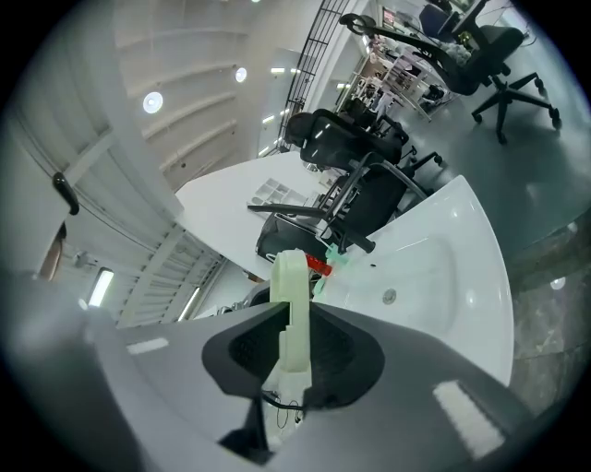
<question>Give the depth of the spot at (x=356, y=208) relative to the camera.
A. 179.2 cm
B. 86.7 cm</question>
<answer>B.</answer>
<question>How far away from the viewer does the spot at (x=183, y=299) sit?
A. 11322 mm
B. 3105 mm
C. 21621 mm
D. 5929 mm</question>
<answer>B.</answer>
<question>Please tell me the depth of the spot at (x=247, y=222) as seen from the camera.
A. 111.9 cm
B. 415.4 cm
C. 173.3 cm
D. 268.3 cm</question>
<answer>D.</answer>
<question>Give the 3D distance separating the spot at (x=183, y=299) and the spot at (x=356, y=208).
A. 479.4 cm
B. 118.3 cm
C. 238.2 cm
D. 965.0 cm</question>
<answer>A.</answer>
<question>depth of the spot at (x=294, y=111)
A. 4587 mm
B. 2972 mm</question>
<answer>A.</answer>
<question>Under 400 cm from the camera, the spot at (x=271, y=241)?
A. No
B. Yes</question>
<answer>B.</answer>
